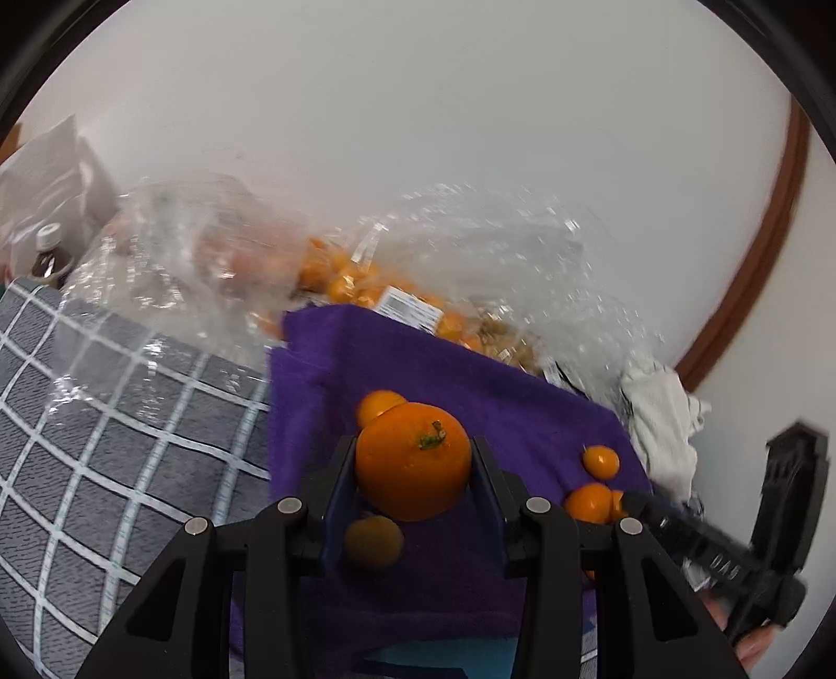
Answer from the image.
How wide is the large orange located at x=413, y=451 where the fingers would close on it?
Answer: 3.8 cm.
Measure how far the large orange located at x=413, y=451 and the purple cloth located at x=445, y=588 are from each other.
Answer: 10.2 cm.
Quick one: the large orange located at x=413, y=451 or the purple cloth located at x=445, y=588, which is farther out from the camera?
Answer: The purple cloth.
